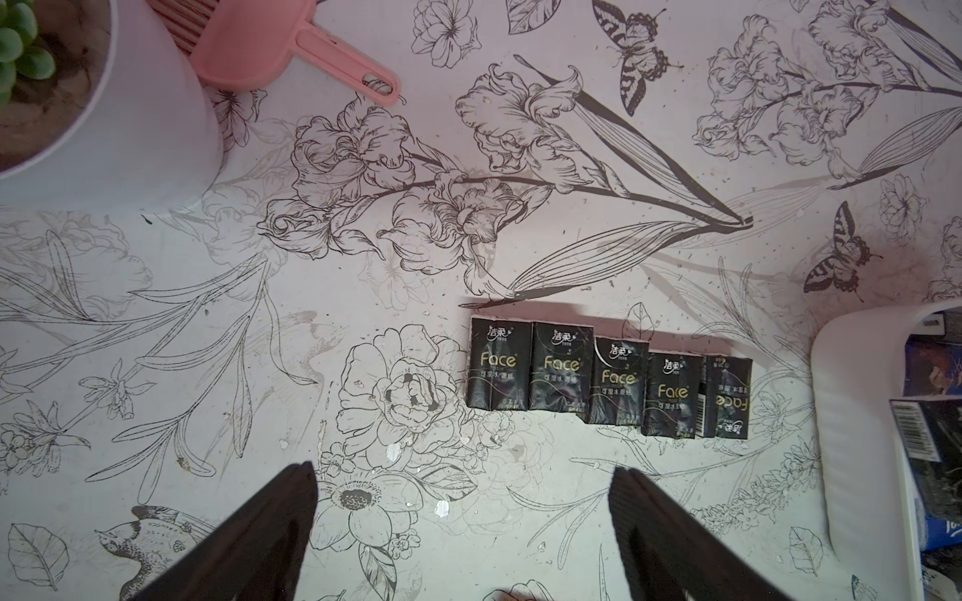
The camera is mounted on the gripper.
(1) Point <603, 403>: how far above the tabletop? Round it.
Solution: 2 centimetres
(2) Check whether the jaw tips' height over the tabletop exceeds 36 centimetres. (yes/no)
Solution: no
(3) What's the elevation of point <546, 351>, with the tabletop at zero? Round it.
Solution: 2 centimetres
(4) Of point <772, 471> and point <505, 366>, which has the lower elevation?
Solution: point <772, 471>
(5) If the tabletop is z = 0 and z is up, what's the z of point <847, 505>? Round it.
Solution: 2 centimetres
